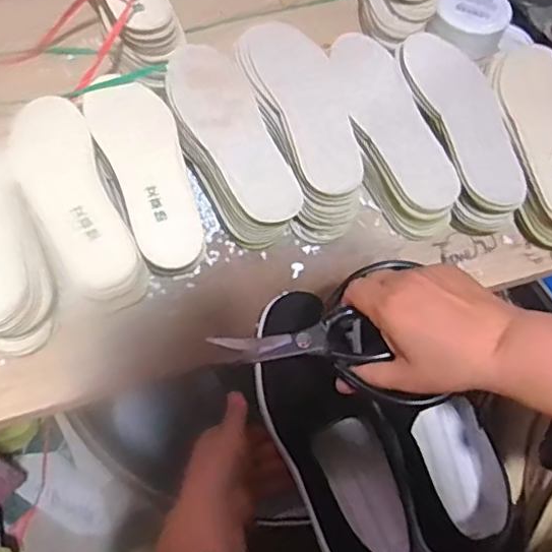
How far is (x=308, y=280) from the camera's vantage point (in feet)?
2.13

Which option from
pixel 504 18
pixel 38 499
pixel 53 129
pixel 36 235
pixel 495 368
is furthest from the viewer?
pixel 38 499

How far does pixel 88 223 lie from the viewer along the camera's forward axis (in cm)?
57.9

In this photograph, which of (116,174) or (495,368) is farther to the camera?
(116,174)

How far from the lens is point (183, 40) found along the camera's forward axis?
28.61 inches

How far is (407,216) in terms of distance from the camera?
2.171 feet

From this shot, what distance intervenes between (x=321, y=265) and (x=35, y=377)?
0.32 m

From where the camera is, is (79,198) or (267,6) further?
(267,6)

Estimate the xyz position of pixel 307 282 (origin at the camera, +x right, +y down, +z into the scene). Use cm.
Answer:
(3.4, 0.7, 64.7)

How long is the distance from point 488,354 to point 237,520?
229 mm

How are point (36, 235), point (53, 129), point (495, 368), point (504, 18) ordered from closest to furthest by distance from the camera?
point (495, 368), point (36, 235), point (53, 129), point (504, 18)

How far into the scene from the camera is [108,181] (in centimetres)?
60.1

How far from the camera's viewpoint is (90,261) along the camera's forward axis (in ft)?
1.83

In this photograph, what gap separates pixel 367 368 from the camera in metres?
0.43

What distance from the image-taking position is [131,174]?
0.61 meters

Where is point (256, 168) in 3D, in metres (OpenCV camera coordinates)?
(-0.020, -0.109, 0.608)

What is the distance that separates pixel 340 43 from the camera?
2.379 ft

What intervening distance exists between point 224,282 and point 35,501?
70.8 centimetres

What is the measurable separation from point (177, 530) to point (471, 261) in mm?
434

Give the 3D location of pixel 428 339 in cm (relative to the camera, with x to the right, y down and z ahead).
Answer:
(10.1, 4.2, 40.1)

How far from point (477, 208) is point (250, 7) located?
429mm

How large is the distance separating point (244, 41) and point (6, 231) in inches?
13.65

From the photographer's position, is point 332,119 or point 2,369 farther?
point 332,119
